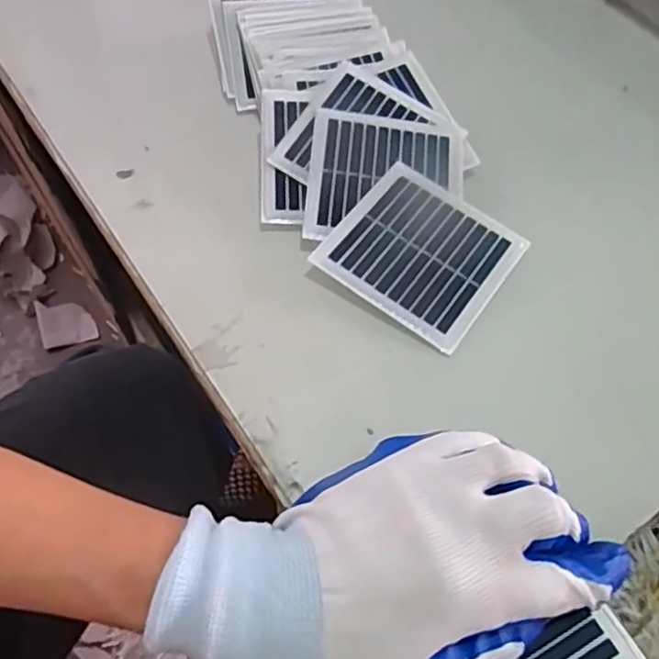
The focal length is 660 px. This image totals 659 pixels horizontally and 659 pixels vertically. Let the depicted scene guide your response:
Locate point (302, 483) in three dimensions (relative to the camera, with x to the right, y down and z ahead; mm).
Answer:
(-13, 72, 309)

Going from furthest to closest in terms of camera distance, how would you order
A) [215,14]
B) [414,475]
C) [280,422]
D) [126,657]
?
[126,657] > [215,14] > [280,422] > [414,475]

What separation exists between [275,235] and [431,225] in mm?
94

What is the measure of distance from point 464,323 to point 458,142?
0.134 m

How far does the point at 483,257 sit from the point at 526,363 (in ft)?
0.780

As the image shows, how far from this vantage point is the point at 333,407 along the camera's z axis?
33.5cm

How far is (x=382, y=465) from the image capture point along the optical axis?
0.274 m

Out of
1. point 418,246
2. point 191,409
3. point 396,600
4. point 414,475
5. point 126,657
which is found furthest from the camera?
point 126,657

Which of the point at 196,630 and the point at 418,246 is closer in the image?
the point at 196,630

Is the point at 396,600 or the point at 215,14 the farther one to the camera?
the point at 215,14

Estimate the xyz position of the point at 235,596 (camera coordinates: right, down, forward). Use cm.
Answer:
(-3.4, 9.8, 24.0)

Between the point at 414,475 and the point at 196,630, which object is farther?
the point at 414,475

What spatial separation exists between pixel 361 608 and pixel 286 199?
25.0cm

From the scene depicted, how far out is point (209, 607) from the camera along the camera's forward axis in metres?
0.237

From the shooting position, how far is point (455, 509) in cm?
24.7

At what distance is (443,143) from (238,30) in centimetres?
17.8

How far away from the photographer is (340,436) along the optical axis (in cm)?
32.4

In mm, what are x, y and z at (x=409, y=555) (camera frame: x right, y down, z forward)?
(29, 82, 237)

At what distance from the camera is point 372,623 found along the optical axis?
0.230m

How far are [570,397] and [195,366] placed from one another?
1.217 ft

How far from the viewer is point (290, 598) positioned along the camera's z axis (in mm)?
239

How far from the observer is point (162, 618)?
23.5cm

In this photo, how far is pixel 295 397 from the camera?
1.100ft
